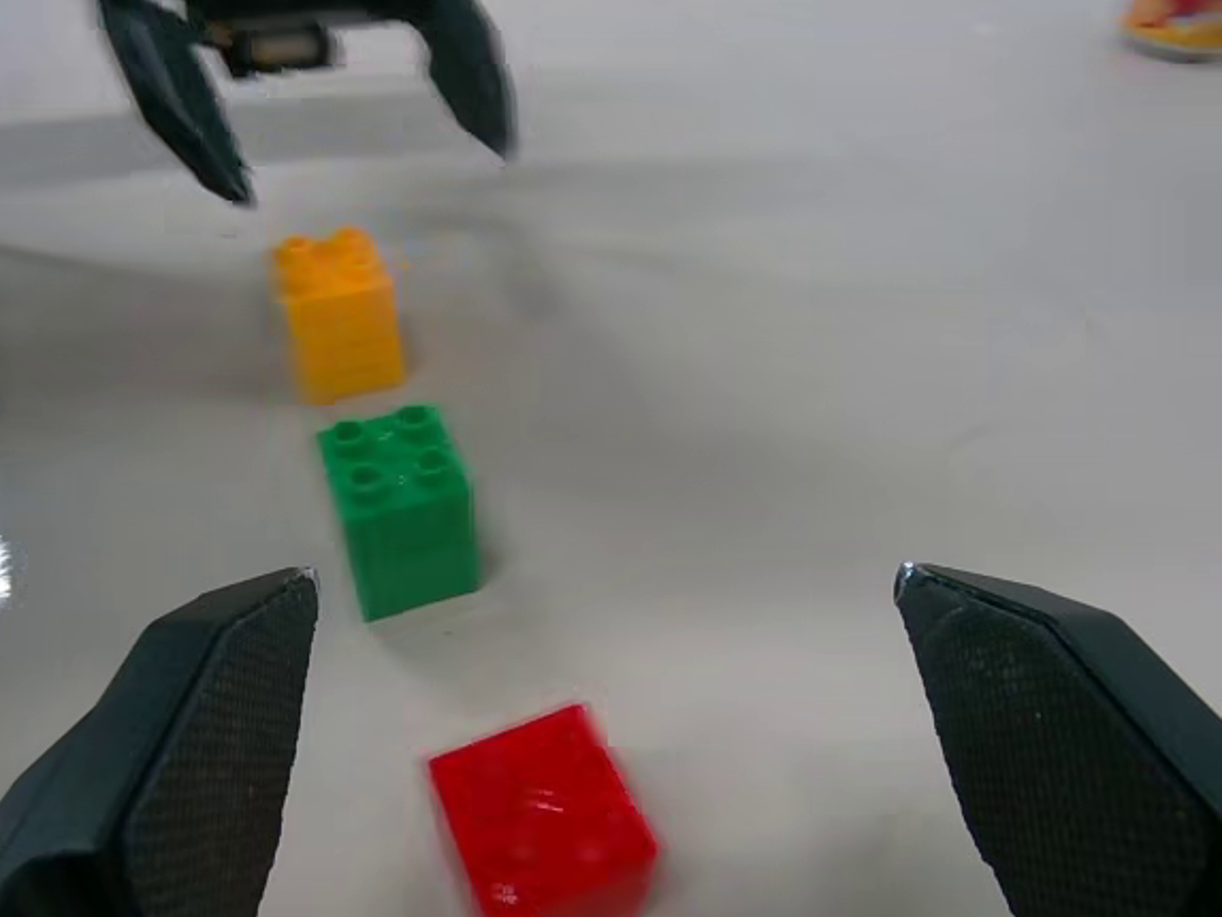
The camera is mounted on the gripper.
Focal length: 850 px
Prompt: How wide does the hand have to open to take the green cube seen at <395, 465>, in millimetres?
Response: 28

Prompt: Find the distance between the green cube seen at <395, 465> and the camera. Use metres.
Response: 0.186

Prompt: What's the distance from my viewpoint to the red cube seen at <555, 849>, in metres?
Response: 0.128

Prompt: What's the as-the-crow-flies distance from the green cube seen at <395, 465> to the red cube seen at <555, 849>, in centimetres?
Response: 9.0

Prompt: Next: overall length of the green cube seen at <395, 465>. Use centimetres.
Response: 4.5

